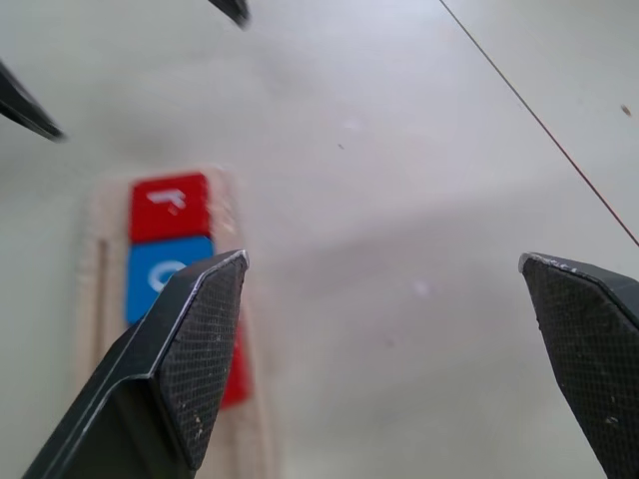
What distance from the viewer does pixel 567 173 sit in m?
0.181

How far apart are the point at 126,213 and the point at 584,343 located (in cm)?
15.6

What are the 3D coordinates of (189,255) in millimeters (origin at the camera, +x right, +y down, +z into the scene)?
(-47, 6, 148)

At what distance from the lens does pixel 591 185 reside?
0.584ft

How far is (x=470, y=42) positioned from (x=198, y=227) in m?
0.194

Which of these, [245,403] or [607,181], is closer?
[245,403]

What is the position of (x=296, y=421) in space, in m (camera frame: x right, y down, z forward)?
(-0.006, 0.058, 0.123)

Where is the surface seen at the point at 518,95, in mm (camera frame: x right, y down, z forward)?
(109, -77, 209)

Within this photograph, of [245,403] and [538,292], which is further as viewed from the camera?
[245,403]

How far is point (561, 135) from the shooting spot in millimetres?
194

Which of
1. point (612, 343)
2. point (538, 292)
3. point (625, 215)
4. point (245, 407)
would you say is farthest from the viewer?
point (625, 215)

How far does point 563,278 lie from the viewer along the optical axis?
0.083 metres

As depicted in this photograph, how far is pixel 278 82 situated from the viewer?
20.4 centimetres

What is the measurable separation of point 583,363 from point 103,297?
14.3 centimetres

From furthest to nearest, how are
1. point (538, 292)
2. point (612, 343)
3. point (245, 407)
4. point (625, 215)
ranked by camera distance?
point (625, 215) → point (245, 407) → point (538, 292) → point (612, 343)

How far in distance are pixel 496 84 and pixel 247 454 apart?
21.3 cm

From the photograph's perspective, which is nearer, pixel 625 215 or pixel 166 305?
pixel 166 305

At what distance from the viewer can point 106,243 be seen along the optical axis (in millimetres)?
151

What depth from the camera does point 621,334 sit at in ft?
0.210

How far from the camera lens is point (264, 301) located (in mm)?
143

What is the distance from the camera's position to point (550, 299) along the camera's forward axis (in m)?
0.087

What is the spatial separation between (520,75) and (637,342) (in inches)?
7.89

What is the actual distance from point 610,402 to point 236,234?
126mm
